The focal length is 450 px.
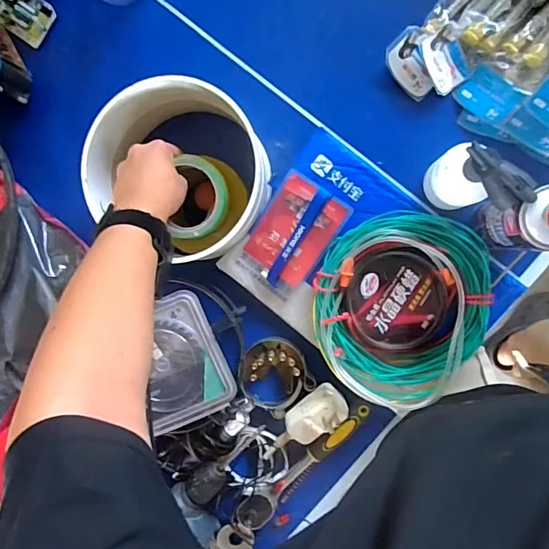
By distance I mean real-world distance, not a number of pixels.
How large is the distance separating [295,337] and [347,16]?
431 millimetres

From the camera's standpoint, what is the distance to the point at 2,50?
64.5 centimetres

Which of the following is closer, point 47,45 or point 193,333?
point 193,333

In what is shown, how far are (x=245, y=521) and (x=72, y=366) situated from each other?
1.449 feet

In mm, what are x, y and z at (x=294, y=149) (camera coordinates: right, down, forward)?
(26, -167, 605)

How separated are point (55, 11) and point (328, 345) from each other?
0.606 metres

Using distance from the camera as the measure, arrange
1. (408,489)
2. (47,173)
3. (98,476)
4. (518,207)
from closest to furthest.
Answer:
(98,476), (408,489), (518,207), (47,173)

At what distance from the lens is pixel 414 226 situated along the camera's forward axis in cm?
56.2

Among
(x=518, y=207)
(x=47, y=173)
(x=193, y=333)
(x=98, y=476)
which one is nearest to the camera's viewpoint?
(x=98, y=476)

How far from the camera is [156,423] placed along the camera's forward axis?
546 mm

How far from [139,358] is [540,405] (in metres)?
0.357

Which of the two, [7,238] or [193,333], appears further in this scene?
[7,238]

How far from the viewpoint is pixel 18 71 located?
0.631m

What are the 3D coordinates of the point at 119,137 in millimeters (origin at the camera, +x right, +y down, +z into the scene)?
(-185, -163, 536)

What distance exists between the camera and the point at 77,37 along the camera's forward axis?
2.079 feet

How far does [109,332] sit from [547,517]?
0.999 ft

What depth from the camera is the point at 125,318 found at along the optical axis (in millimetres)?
345

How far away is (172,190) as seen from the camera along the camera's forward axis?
0.486 m

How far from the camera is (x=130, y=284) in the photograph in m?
0.369

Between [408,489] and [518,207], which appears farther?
[518,207]

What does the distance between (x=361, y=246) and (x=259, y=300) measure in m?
0.158

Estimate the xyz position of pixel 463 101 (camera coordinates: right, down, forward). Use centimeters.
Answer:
(24.2, -22.2, 58.4)

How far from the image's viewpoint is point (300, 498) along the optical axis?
0.640 metres
